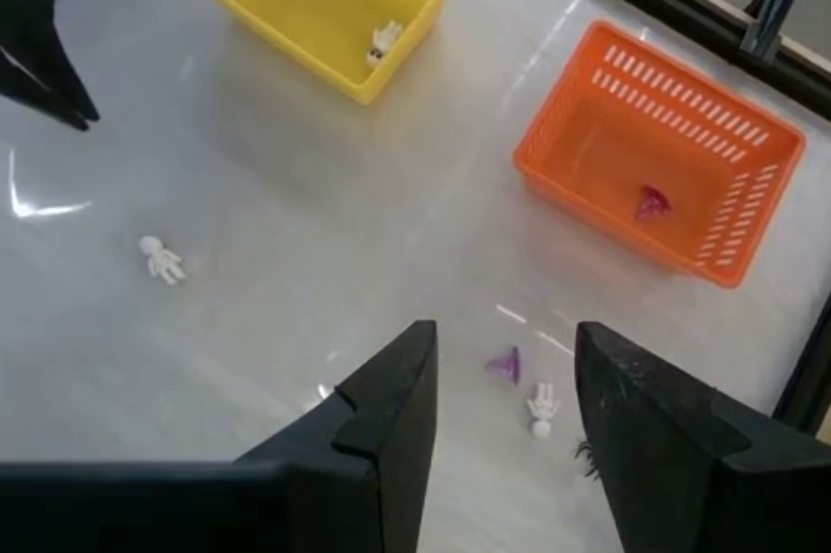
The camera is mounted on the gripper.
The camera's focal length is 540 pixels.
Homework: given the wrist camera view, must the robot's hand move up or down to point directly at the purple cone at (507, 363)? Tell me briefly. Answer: Should be down.
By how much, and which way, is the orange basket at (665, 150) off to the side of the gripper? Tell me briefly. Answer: Probably 5.1 inches right.
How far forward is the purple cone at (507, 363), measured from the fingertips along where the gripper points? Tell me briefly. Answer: Roughly 8.4 inches ahead of the tips.
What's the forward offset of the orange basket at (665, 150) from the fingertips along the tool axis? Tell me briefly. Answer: Close to 11.4 inches.
